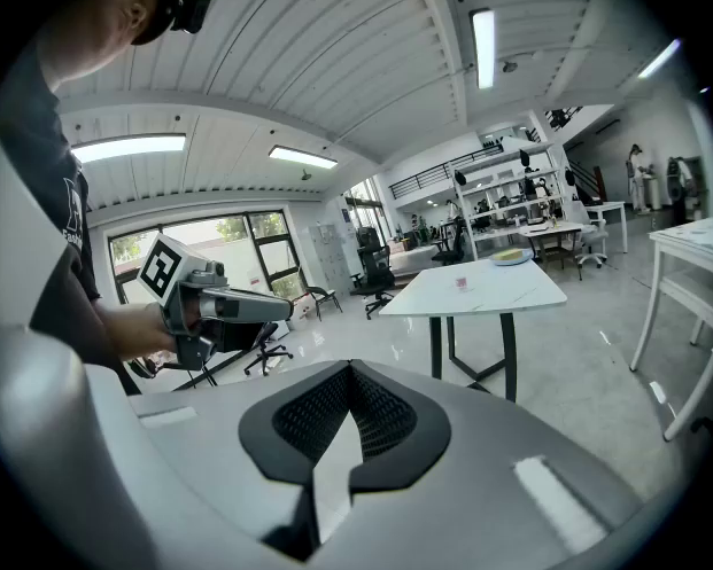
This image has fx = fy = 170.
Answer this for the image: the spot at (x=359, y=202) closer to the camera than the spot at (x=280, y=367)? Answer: No.
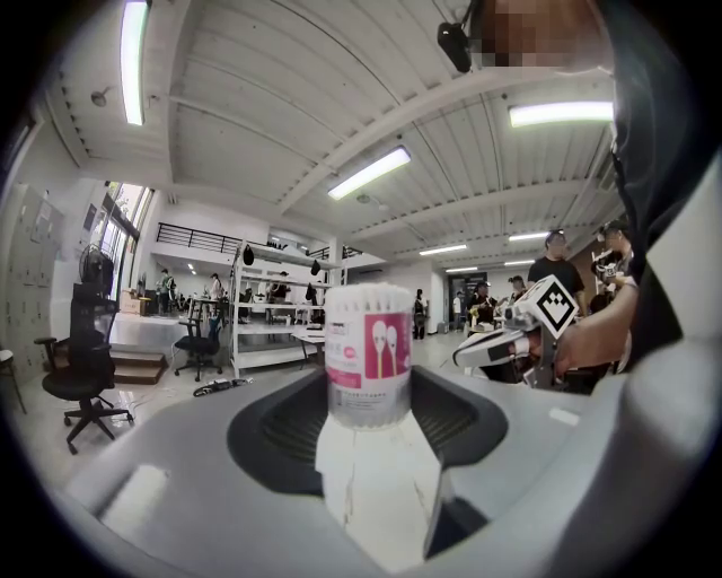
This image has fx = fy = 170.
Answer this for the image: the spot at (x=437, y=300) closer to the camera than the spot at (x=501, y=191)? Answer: No.
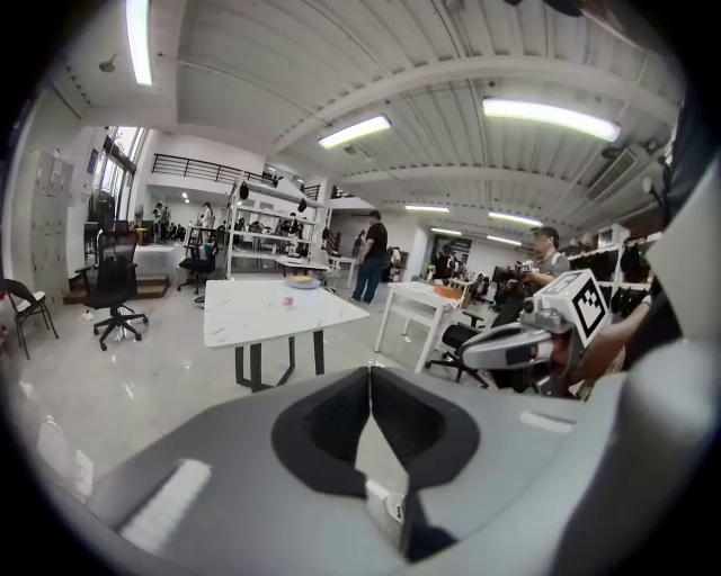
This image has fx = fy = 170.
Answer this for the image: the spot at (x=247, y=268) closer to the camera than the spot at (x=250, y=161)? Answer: Yes.
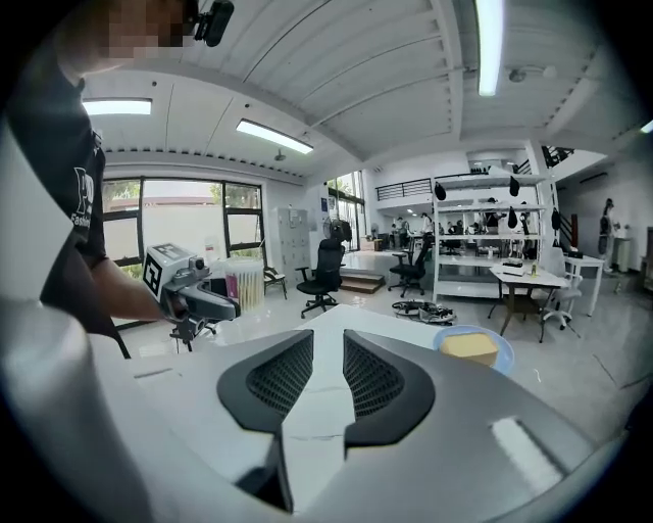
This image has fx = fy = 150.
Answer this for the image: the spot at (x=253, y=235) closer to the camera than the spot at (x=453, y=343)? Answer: No.
